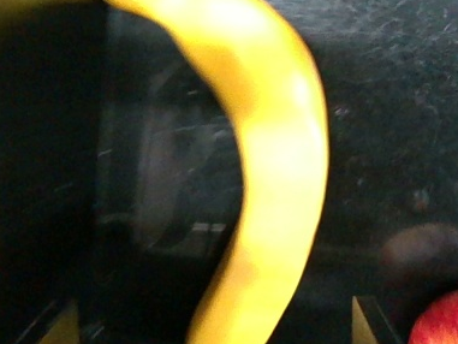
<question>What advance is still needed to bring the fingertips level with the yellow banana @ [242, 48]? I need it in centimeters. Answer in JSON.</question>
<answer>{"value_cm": 1.4}</answer>
